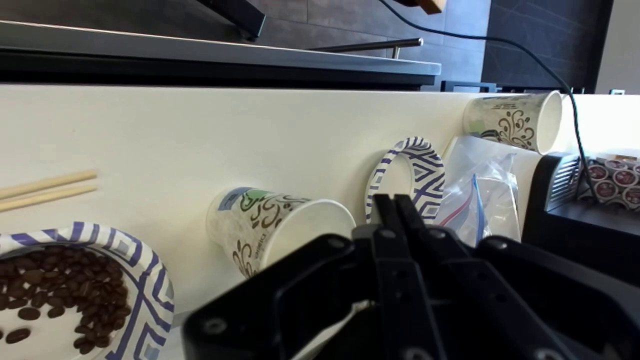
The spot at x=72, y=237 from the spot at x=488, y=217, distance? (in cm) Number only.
53

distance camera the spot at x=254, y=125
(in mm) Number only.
333

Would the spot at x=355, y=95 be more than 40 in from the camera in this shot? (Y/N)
N

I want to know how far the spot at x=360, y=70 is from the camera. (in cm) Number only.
48

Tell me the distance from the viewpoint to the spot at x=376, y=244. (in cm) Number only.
12

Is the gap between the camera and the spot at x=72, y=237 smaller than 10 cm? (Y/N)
N

